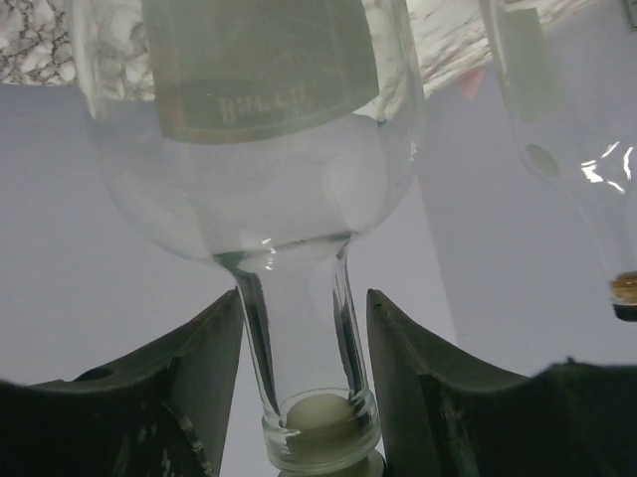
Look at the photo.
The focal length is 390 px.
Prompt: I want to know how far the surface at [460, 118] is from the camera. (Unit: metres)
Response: About 0.502 m

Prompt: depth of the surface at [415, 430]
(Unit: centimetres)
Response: About 6.1 cm

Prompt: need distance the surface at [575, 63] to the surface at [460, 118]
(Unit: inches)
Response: About 5.6 in

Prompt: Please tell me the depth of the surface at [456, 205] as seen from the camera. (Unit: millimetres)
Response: About 532 mm

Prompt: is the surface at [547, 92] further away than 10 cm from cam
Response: Yes

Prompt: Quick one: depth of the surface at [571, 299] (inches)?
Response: About 17.2 in

